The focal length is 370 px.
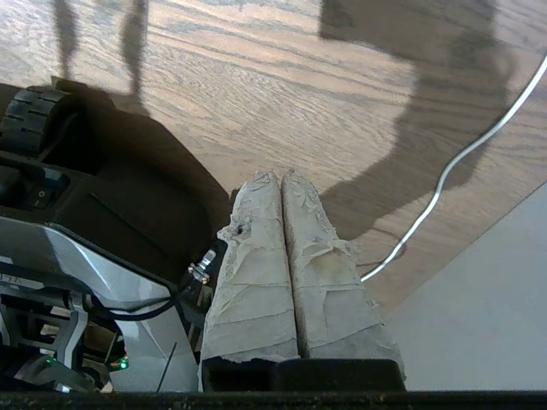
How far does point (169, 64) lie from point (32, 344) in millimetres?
507

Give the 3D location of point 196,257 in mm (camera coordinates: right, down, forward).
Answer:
(-107, 72, 502)

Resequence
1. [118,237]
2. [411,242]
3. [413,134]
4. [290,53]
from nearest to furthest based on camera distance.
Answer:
[118,237], [290,53], [413,134], [411,242]

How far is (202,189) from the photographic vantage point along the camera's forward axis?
0.641m

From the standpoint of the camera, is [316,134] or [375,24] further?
[316,134]

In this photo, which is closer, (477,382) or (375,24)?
(375,24)

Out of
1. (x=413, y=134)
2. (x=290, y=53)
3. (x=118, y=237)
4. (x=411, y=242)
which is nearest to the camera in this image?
(x=118, y=237)

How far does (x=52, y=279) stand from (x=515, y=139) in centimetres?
61.8

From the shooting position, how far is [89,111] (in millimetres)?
543

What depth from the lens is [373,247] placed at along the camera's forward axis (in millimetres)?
712

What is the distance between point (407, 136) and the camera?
0.527 meters

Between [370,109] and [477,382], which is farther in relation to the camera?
[477,382]

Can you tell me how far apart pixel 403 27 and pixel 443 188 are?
0.267m

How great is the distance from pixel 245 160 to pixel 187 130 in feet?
0.335

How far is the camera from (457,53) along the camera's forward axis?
17.26 inches

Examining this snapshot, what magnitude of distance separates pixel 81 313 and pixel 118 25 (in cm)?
45.1

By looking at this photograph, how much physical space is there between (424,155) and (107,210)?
435mm

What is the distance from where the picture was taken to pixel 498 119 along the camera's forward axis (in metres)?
0.495

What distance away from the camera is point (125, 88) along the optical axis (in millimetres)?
509

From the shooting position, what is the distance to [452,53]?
1.436 feet

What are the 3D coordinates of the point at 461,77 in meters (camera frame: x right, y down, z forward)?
(0.225, -0.153, 0.458)

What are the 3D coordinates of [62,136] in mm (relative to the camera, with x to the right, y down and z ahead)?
(-274, -89, 459)

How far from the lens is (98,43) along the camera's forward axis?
18.30 inches
